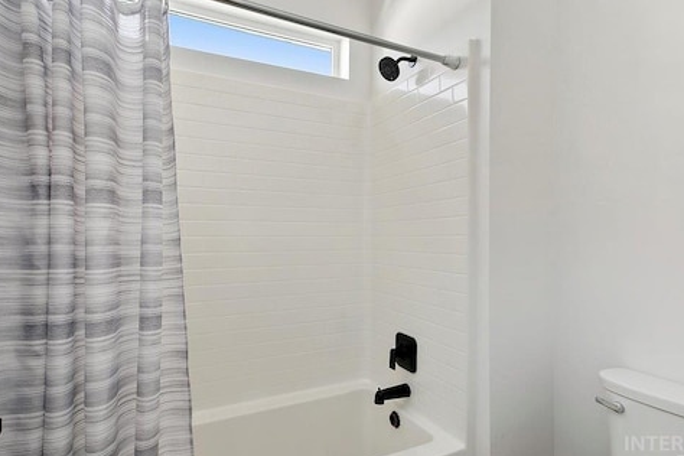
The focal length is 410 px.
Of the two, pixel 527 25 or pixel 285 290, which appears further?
pixel 285 290

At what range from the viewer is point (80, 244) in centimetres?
95

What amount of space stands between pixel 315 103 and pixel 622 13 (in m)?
1.29

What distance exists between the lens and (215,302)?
1.87m

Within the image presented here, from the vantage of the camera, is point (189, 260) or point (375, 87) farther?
point (375, 87)

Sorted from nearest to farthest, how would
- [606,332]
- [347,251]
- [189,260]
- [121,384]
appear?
[121,384] → [606,332] → [189,260] → [347,251]

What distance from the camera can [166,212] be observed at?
107cm

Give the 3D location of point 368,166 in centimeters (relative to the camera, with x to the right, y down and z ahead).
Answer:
(14, -33, 220)

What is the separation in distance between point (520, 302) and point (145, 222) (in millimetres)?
1263

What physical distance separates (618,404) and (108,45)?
5.56ft

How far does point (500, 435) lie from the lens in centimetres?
146

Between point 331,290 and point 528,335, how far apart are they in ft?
3.10

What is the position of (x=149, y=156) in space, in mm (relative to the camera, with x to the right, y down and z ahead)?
(-488, -182, 1040)

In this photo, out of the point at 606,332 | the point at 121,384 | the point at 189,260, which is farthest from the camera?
the point at 189,260

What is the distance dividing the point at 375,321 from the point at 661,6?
1.66 m

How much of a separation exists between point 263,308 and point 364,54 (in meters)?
1.43

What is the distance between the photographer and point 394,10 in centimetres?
203

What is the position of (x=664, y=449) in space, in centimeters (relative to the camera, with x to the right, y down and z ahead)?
(84, 58, 111)

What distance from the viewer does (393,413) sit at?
1806 mm

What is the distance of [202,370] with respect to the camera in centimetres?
184

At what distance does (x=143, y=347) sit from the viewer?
1.01 meters

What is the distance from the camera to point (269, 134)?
1.96 meters
